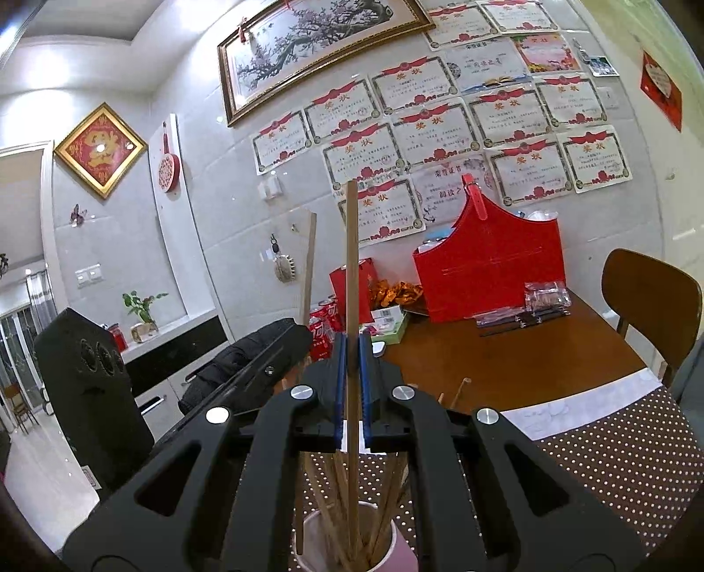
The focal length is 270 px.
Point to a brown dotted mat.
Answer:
[616, 458]

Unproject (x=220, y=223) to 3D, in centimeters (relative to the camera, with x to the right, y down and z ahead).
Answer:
(-64.0, -23.4, 118.4)

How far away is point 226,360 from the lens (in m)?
0.677

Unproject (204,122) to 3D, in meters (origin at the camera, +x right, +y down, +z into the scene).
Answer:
(-0.768, -0.773, 1.091)

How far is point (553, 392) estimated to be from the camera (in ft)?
0.978

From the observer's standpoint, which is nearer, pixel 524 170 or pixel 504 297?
pixel 504 297

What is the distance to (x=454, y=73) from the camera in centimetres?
68.2

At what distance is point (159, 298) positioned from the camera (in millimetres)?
1202

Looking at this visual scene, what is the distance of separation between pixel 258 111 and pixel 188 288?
40.38 inches

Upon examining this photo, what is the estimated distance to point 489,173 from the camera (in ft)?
2.427

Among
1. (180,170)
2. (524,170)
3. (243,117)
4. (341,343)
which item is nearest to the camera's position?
(341,343)

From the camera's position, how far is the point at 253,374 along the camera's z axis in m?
0.121

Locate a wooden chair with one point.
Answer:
(651, 304)

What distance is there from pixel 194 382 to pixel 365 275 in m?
0.609

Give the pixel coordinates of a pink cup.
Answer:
[403,557]

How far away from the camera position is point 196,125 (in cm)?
111.4

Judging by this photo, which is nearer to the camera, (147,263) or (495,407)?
(495,407)

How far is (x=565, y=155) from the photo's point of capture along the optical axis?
0.619m

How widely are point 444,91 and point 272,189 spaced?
75.2 cm

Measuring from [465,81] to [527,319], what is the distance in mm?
755
